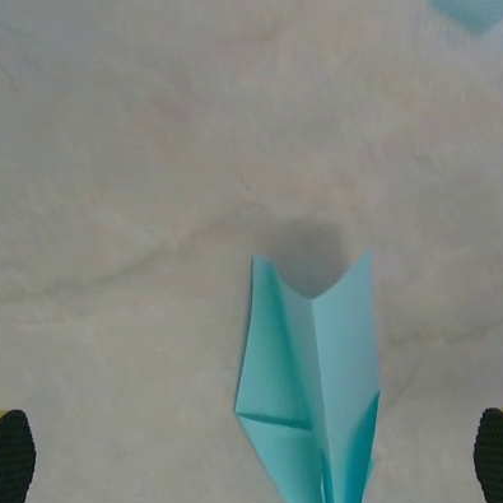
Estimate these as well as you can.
the paper plane at (312, 404) distance from fingertips (cm) ... 20.9
